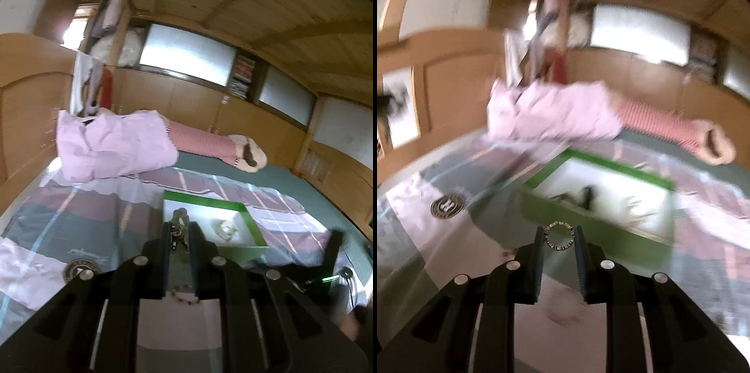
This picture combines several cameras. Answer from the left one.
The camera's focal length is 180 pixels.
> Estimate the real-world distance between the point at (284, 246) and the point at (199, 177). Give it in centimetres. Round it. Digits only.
49
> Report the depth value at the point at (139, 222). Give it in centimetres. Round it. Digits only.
46
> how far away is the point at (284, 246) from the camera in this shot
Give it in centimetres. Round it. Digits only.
50
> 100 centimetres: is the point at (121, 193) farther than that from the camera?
nope
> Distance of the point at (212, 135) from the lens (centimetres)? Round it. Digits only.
119
